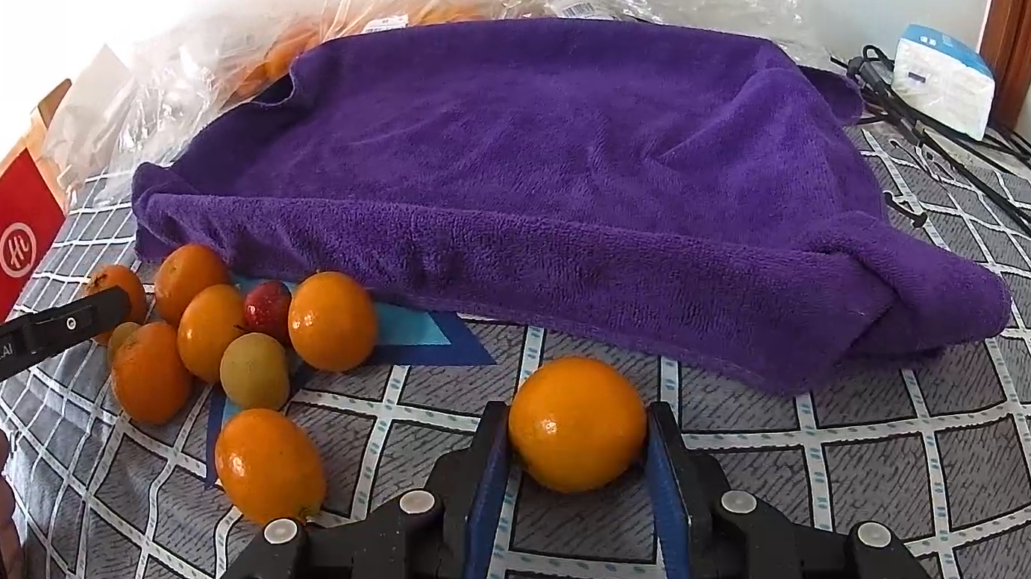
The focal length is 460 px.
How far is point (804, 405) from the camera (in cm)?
12.3
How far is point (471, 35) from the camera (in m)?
0.268
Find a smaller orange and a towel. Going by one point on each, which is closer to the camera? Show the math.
Smaller orange: at (577, 440), depth ≈ 9.8 cm
Towel: at (569, 165), depth ≈ 19.6 cm
Compare the depths: 9.8 < 19.6
Closer to the camera: smaller orange
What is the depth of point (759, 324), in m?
0.118
